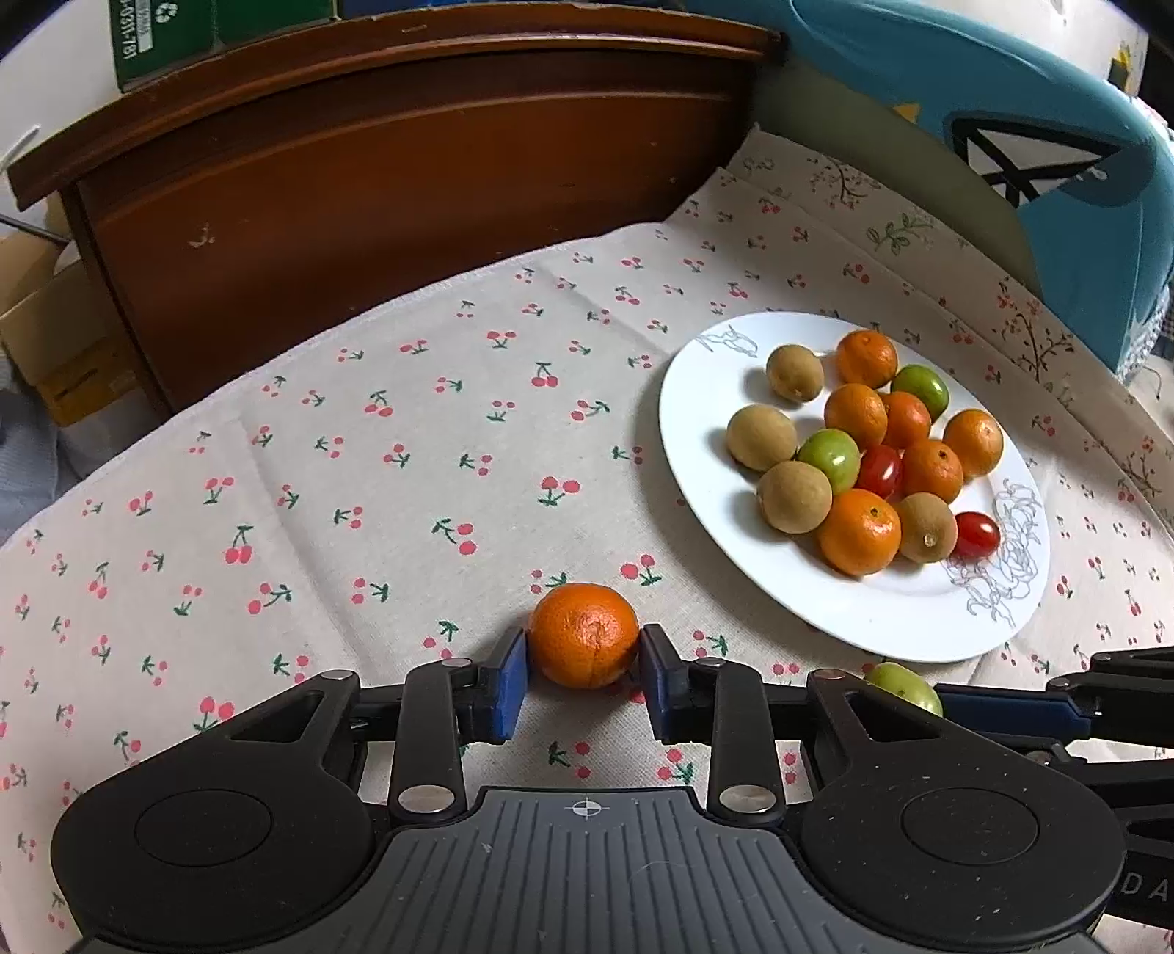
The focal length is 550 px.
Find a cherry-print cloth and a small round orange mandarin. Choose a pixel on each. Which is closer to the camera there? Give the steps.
Cherry-print cloth: at (411, 470), depth ≈ 21.2 cm
Small round orange mandarin: at (583, 635), depth ≈ 15.1 cm
Comparison: 15.1 < 21.2
Answer: small round orange mandarin
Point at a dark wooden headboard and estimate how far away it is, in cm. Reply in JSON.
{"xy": [411, 183], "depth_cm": 26.5}
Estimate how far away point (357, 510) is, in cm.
19.8
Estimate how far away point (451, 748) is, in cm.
7.2
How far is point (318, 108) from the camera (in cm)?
20.0
